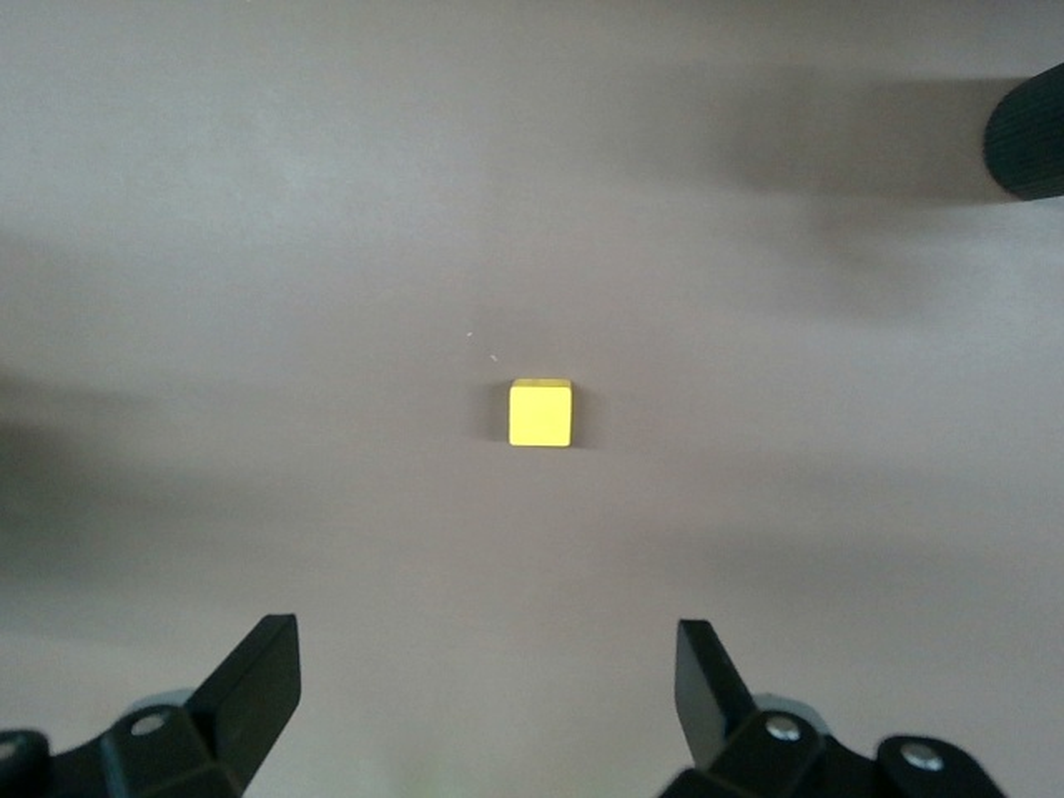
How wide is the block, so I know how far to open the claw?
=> 5.5 cm
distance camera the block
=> 52.3 cm
